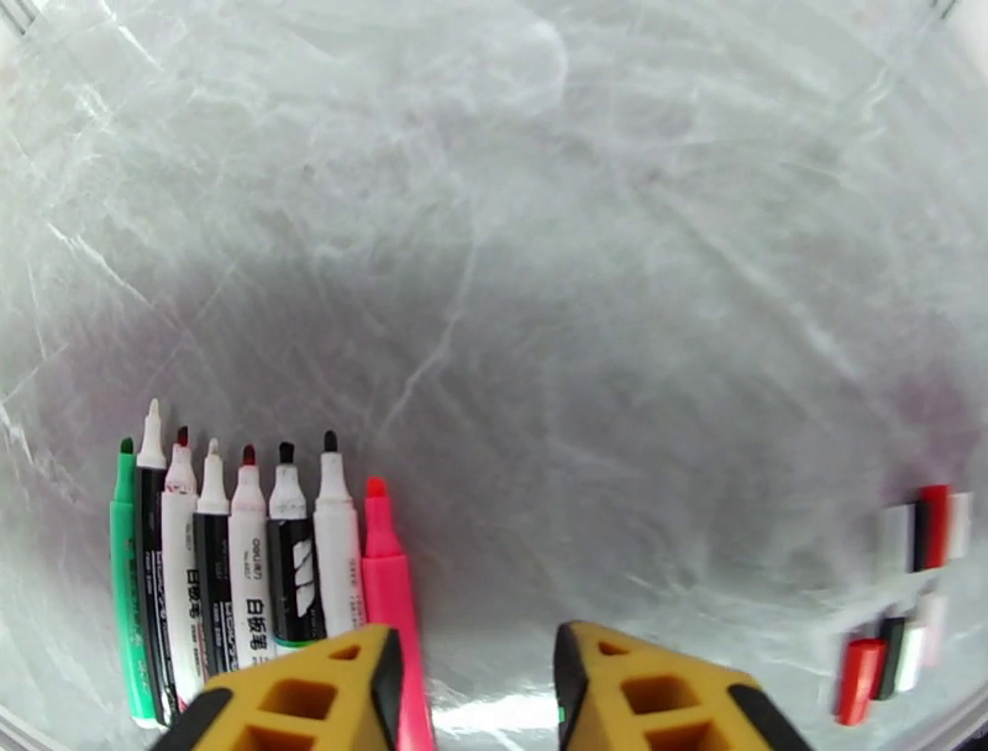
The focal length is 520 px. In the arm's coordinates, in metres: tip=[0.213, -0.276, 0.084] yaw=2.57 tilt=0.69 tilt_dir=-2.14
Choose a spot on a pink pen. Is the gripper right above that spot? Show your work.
Pink pen: pixel (389, 567)
Going straight down, the gripper lands at: (487, 582)
Error right in the image ≈ -0.031 m
Error up in the image ≈ 0.005 m
Image right, in the arm's axes = (cos(yaw), sin(yaw)) = (cos(2.57), sin(2.57)) = (-0.841, 0.541)
Image up, in the arm's axes = (-sin(yaw), cos(yaw)) = (-0.541, -0.841)
Move = error right × image right + error up × image up = -0.031 × (-0.841, 0.541) + 0.005 × (-0.541, -0.841) = (0.023, -0.021) m
Goal = tip + move = (0.213, -0.276) + (0.023, -0.021) = (0.236, -0.297) m
Distance to move = √(0.023² + (-0.021)²) = 0.031 m
Lined up (within 0.02 m)? 0.031 ≥ 0.02, so no
